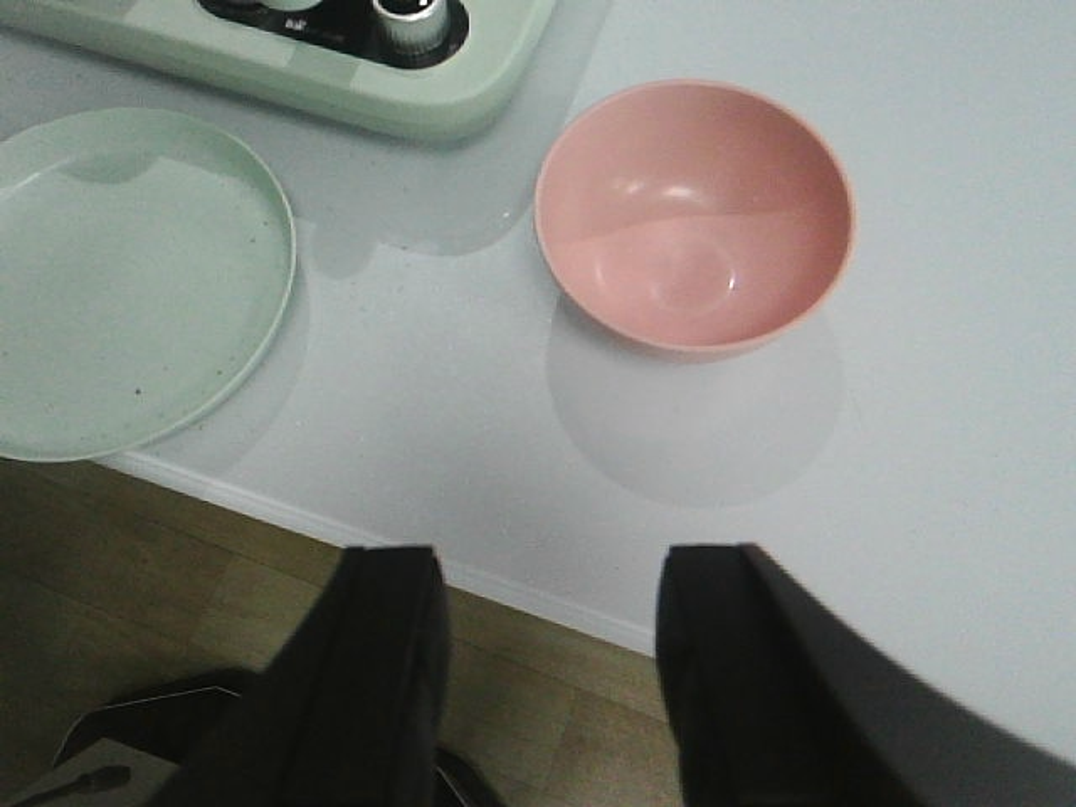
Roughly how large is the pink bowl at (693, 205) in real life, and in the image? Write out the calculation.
Physical size ≈ 13.1 cm
Opposite edges: (562, 135), (823, 298)
Apparent size = sqrt((823 - 562)^2 + (298 - 135)^2) = 308 px
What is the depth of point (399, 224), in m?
0.417
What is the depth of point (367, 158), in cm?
43.0
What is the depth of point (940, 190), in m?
0.420
